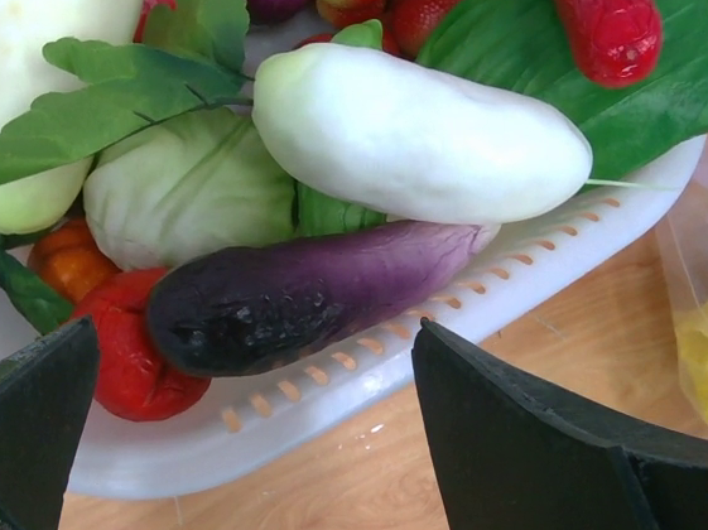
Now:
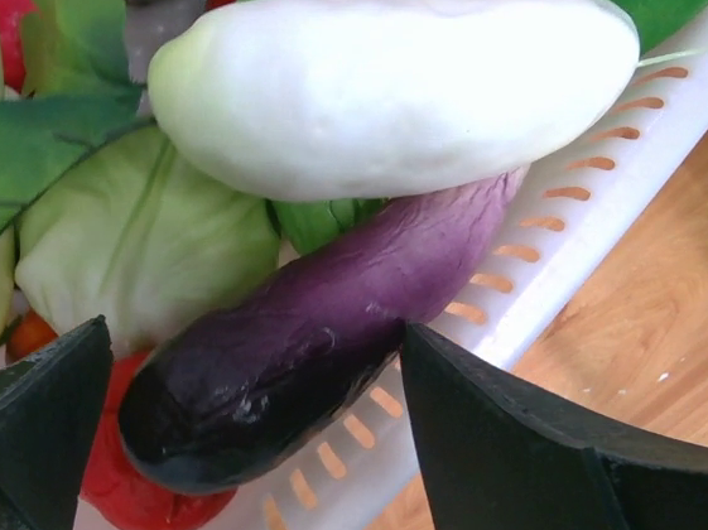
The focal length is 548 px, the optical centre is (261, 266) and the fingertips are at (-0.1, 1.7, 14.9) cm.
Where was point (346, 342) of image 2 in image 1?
[330, 296]
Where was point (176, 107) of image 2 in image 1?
[273, 96]
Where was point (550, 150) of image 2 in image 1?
[514, 219]
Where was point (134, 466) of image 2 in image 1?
[149, 330]
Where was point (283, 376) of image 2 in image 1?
[280, 300]
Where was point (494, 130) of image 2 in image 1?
[482, 185]
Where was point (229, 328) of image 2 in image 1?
[252, 256]
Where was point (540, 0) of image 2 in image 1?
[536, 114]
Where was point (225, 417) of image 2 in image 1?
[233, 312]
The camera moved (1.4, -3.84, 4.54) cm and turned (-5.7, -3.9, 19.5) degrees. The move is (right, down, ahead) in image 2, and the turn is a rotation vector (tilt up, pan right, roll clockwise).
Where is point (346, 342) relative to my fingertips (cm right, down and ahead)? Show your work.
Same point in image 1: (330, 296)
Lens distortion: small
Without the rotation = (330, 296) rotated by (5.7, 3.9, -19.5) degrees = (365, 211)
Disparity in y = 211 - 342 = -131 px
Pixels from centre = 211 - 266 = -55 px
Depth = (focal length · move down - pixels from centre · move ahead) / disparity = (548 · (-3.84) - (-55) · 4.54) / (-131) = (-2104.32 - (-249.7)) / (-131) = -1854.62 / (-131) = 14.2 cm
Right of the camera = (x - centre x) · depth / focal length = (346 - 261) · 14.2 / 548 = 2.2 cm
Down from the camera = (y - centre y) · depth / focal length = (342 - 266) · 14.2 / 548 = 2.0 cm
Offset = (right, down, depth) - fingertips = (2.2, 2.0, 14.2) - (-0.1, 1.7, 14.9) = (2.3, 0.3, -0.7) cm
If I closed now, would that point be between the fingertips? maybe
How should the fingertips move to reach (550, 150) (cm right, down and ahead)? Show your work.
Same point in image 1: (514, 219)
Lens distortion: small
Without the rotation = (514, 219) rotated by (5.7, 3.9, -19.5) degrees = (524, 68)
Disparity in y = 68 - 150 = -82 px
Pixels from centre = 68 - 266 = -198 px
Depth = (focal length · move down - pixels from centre · move ahead) / disparity = (548 · (-3.84) - (-198) · 4.54) / (-82) = (-2104.32 - (-898.92)) / (-82) = -1205.4 / (-82) = 14.7 cm
Right of the camera = (x - centre x) · depth / focal length = (550 - 261) · 14.7 / 548 = 7.8 cm
Down from the camera = (y - centre y) · depth / focal length = (150 - 266) · 14.7 / 548 = -3.1 cm
Offset = (right, down, depth) - fingertips = (7.8, -3.1, 14.7) - (-0.1, 1.7, 14.9) = (7.9, -4.8, -0.2) cm
If I closed now, would that point be between the fingertips? no
